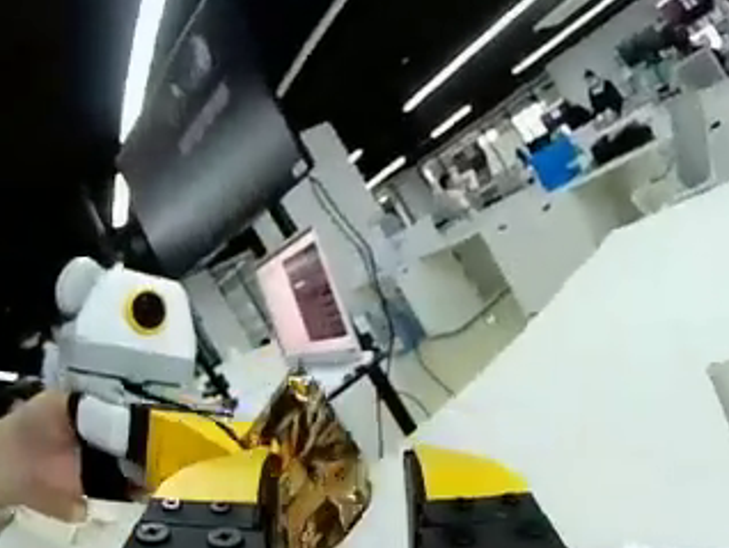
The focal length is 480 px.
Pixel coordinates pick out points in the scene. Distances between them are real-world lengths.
> Please determine how far apart point column 535, row 200 and point column 487, row 12 are. Reply in plain English.
Roughly 2.63 m in a straight line.
> Along the viewing direction, how far away is point column 154, row 108? Reply in plain English.
Approximately 0.88 m.
> how far away is point column 363, row 205 from the camera in this shot
Reply in plain English.
Approximately 5.02 m.
